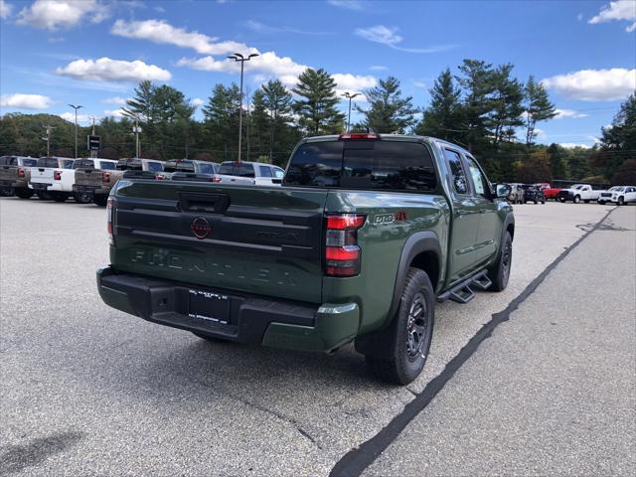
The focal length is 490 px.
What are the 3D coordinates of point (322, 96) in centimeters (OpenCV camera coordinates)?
(68, -2169, 7475)

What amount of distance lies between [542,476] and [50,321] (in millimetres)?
4636

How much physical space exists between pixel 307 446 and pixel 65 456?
1338mm

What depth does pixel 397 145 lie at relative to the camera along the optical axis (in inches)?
183

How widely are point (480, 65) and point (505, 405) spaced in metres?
77.4

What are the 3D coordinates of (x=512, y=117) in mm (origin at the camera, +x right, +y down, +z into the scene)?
(29207, -18151, 73375)

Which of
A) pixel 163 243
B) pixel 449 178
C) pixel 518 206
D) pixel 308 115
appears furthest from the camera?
pixel 308 115

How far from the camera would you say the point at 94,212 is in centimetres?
1686

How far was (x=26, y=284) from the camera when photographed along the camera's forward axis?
6.43 m

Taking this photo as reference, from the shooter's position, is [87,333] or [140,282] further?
[87,333]

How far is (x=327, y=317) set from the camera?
2797 mm

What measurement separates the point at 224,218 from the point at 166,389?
140cm

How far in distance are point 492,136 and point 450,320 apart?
7577cm

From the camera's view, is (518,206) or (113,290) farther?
(518,206)

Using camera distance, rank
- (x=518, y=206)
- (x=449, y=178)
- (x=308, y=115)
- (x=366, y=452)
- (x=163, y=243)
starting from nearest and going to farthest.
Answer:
(x=366, y=452) < (x=163, y=243) < (x=449, y=178) < (x=518, y=206) < (x=308, y=115)

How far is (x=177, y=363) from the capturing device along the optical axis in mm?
4051

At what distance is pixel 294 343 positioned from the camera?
2895mm

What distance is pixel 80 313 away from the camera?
5305mm

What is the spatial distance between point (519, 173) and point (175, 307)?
247ft

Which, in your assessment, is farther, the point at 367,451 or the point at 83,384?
the point at 83,384

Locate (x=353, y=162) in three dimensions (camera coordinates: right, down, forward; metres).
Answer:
(0.35, -0.75, 4.81)

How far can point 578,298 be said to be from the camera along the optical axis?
22.6 ft

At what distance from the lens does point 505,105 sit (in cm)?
7250
